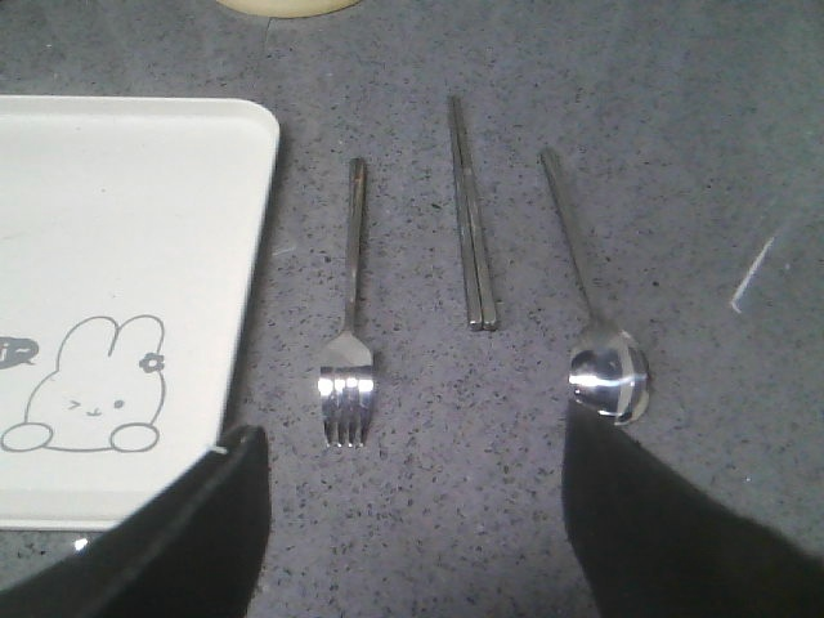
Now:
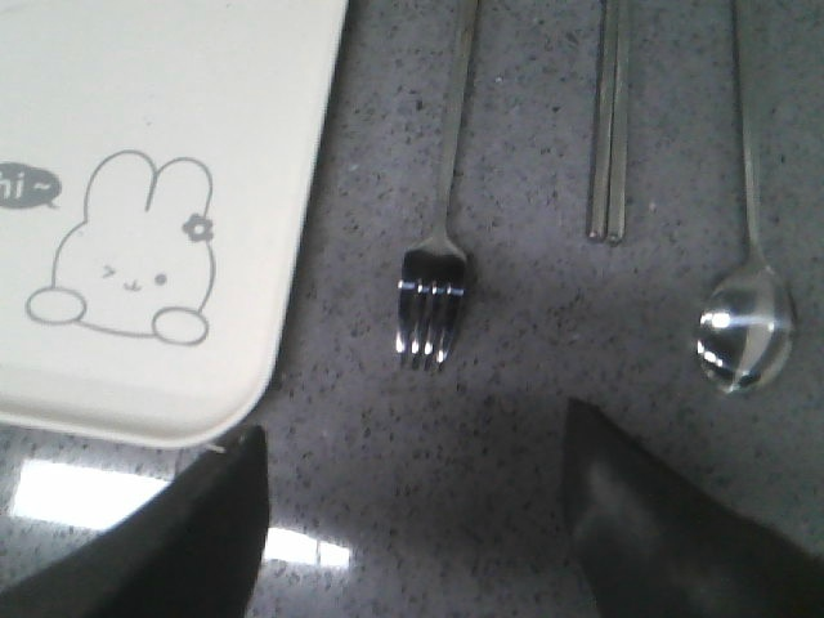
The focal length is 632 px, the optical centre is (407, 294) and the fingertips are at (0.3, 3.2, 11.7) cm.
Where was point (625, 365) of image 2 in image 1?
[519, 415]
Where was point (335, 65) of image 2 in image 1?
[260, 238]
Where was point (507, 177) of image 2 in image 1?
[401, 296]
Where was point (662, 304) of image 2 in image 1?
[539, 367]
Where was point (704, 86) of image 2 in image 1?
[538, 222]
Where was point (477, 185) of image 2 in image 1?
[378, 304]
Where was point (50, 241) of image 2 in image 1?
[26, 389]
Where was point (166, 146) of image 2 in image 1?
[127, 309]
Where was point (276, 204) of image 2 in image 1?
[216, 337]
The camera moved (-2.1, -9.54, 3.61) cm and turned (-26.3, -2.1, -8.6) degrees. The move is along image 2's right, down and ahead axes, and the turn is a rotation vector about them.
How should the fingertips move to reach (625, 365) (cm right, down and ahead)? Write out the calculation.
Same point in image 1: (519, 415)
Lens distortion: small
Corrected for the turn = (519, 415) rotated by (26.3, 2.1, 8.6) degrees = (548, 138)
Parallax in y = 138 - 365 = -227 px
Pixels from centre = 138 - 294 = -156 px
Depth = (focal length * move down - pixels from centre * move ahead) / parallax = (632 * (-9.54) - (-156) * 3.61) / (-227) = (-6029.28 - (-563.16)) / (-227) = -5466.12 / (-227) = 24.1 cm
Right of the camera = (x - centre x) * depth / focal length = (625 - 407) * 24.1 / 632 = 8.3 cm
Down from the camera = (y - centre y) * depth / focal length = (365 - 294) * 24.1 / 632 = 2.7 cm
From the fingertips = (right, down, depth) - fingertips = (8.3, 2.7, 24.1) - (0.3, 3.2, 11.7) = (8.0, -0.5, 12.4) cm
Is that point where the fingertips would close? no
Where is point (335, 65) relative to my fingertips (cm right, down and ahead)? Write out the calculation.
Same point in image 1: (260, 238)
Lens distortion: small
Corrected for the turn = (260, 238) rotated by (26.3, 2.1, 8.6) degrees = (297, -113)
Parallax in y = -113 - 65 = -178 px
Pixels from centre = -113 - 294 = -407 px
Depth = (focal length * move down - pixels from centre * move ahead) / parallax = (632 * (-9.54) - (-407) * 3.61) / (-178) = (-6029.28 - (-1469.27)) / (-178) = -4560.01 / (-178) = 25.6 cm
Right of the camera = (x - centre x) * depth / focal length = (335 - 407) * 25.6 / 632 = -2.9 cm
Down from the camera = (y - centre y) * depth / focal length = (65 - 294) * 25.6 / 632 = -9.3 cm
From the fingertips = (right, down, depth) - fingertips = (-2.9, -9.3, 25.6) - (0.3, 3.2, 11.7) = (-3.2, -12.5, 13.9) cm
Is that point where the fingertips would close? no
